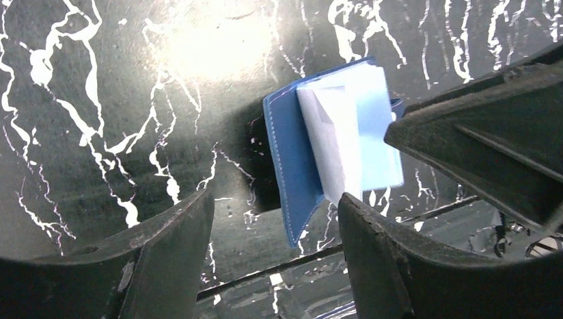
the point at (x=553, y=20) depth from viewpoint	345mm.
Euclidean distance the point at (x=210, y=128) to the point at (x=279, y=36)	89mm.
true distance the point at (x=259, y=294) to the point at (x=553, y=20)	445mm.
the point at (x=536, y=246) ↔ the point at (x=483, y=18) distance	299mm.
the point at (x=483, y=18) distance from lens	306mm.
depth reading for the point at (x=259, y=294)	263mm.
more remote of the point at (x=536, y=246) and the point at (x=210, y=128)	The point at (x=536, y=246).
